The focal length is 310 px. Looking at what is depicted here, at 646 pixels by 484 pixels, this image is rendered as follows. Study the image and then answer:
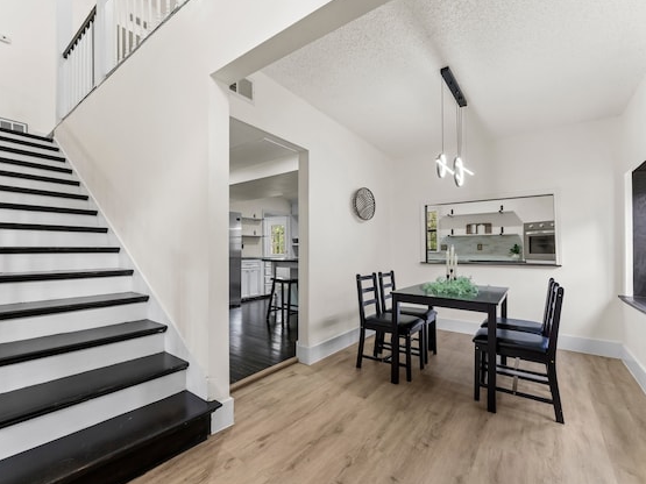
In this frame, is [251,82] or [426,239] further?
[426,239]

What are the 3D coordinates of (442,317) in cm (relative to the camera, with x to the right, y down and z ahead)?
(167, 105, 445)

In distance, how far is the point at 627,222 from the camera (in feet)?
10.5

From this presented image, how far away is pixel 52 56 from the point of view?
181 inches

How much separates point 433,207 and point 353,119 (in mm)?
1883

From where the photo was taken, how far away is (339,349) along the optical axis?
3564 millimetres

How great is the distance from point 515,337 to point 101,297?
121 inches

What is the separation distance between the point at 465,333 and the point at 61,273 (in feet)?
14.5

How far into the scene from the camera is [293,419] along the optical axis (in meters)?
2.13

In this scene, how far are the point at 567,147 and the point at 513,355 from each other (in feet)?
9.13

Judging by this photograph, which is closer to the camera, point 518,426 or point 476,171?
point 518,426

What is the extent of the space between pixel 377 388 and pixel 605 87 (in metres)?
3.32

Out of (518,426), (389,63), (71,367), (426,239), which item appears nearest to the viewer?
(71,367)

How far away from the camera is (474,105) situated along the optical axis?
10.6 feet

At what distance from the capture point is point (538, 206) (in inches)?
155

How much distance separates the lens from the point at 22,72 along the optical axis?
4288mm

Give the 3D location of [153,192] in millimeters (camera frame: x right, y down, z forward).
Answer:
(-1309, -381, 2350)

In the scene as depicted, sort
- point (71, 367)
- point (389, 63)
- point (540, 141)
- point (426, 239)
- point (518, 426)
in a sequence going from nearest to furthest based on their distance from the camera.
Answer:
1. point (71, 367)
2. point (518, 426)
3. point (389, 63)
4. point (540, 141)
5. point (426, 239)

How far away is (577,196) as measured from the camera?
12.0 ft

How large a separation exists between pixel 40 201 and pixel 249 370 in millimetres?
2475

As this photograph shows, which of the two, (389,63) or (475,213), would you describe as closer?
(389,63)

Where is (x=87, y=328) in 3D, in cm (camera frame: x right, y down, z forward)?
(-154, 57, 199)

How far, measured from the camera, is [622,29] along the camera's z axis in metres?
2.14
